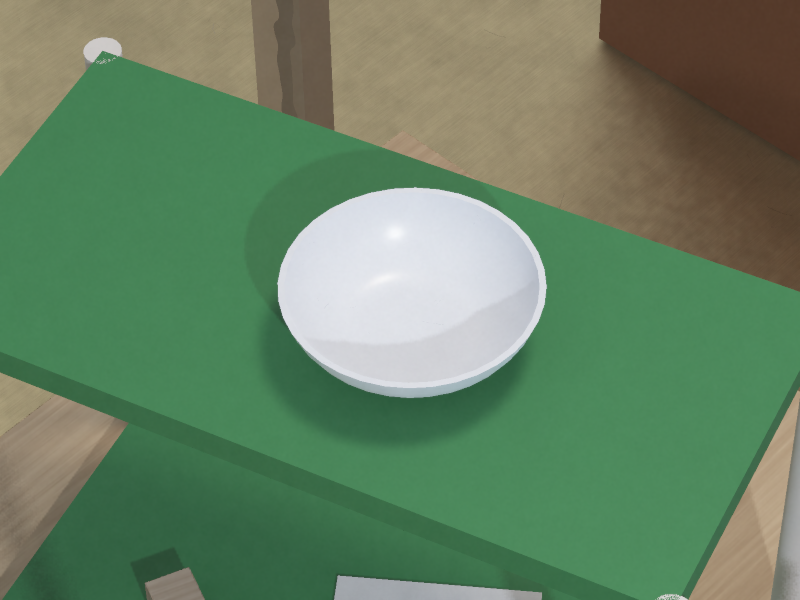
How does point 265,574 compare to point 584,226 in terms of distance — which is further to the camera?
point 265,574

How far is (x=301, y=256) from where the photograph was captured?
4.173ft

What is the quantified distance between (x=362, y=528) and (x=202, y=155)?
0.280 meters

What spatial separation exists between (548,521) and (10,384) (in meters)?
1.477

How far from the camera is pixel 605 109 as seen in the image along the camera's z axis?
2852 millimetres

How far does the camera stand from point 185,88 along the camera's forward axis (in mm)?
1386

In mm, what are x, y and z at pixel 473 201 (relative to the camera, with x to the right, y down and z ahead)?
(33, -45, 1285)

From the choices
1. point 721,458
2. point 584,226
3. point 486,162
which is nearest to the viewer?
point 721,458

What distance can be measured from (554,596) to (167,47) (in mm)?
1503

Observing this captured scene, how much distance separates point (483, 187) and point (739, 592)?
320 mm

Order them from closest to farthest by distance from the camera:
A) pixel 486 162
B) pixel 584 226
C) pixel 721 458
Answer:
pixel 721 458 → pixel 584 226 → pixel 486 162

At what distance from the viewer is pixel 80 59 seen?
9.547 feet

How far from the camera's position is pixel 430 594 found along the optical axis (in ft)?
4.958

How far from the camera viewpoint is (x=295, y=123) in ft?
4.492

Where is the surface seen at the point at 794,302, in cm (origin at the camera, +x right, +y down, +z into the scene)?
(17.9, 0.1, 128.9)

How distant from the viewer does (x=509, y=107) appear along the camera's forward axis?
2855mm

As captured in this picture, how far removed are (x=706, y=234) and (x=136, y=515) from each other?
4.187 ft

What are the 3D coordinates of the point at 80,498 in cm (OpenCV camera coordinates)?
(-17.6, 10.9, 156.0)

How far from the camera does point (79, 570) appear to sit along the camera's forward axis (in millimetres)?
1528

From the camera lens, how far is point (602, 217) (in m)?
2.753

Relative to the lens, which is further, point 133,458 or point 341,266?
point 133,458

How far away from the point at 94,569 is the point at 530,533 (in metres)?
0.395
